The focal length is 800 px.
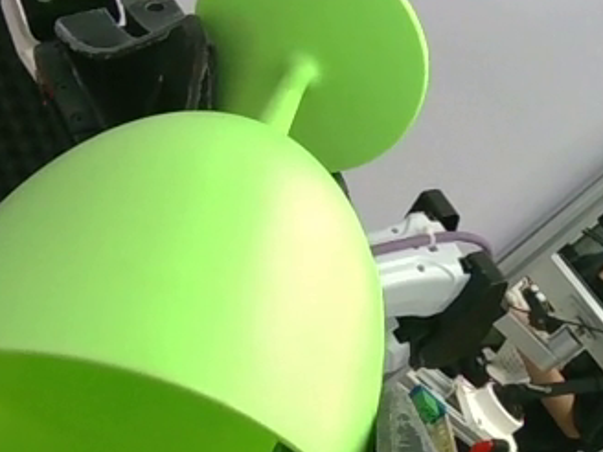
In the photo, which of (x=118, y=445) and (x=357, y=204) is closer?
(x=118, y=445)

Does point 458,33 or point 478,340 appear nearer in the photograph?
point 478,340

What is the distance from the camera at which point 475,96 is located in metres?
0.820

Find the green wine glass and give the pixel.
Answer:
(135, 315)

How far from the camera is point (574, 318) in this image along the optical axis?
1.105m

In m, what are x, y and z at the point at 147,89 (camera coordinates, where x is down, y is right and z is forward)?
(-0.049, -0.055, 0.300)

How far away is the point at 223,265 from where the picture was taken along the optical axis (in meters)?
0.119

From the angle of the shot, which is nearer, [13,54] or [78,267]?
[78,267]

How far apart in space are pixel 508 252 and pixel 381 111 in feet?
2.297

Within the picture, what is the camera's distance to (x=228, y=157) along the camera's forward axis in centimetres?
14.5

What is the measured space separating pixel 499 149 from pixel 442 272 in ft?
1.128

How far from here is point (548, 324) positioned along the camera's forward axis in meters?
1.128

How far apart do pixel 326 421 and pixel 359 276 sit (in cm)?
4.1

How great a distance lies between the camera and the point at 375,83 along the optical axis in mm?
241

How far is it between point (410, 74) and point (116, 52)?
0.121 metres

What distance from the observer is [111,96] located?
12.46 inches

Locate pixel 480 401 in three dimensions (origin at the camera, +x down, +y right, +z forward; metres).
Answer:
(0.339, 0.347, 1.489)

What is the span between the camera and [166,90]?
280mm
